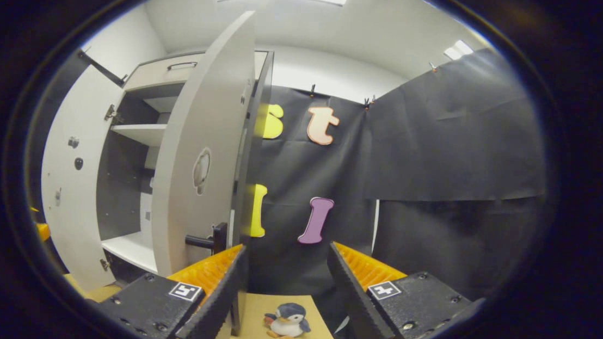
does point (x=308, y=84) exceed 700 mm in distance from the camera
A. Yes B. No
A.
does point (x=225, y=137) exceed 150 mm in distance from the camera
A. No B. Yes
B.
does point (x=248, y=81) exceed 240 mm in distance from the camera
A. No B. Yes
B.
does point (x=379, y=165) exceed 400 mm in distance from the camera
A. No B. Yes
B.
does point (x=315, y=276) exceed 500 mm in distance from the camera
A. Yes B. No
A.
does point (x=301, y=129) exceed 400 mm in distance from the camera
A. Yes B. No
A.
